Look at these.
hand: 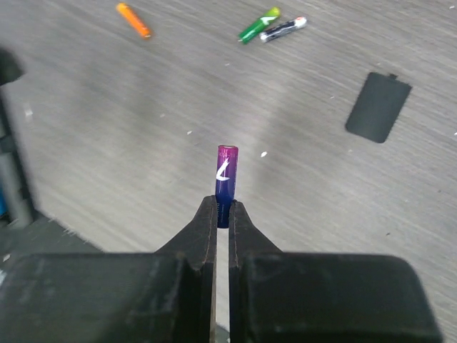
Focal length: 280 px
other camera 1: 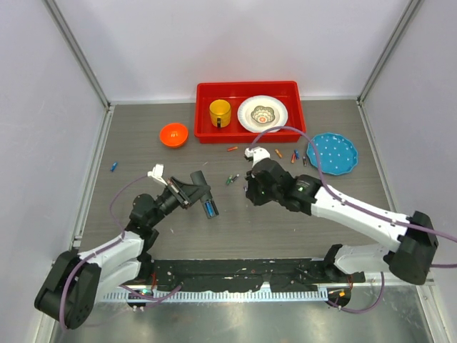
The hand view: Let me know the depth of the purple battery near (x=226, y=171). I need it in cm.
13.3 centimetres
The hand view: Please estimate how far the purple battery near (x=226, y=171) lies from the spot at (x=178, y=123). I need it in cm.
17.5 centimetres
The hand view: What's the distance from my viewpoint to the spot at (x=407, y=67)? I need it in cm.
24.8 centimetres
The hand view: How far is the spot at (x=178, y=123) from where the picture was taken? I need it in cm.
29.2 centimetres
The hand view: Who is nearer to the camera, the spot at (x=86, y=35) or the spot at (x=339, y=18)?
The spot at (x=339, y=18)
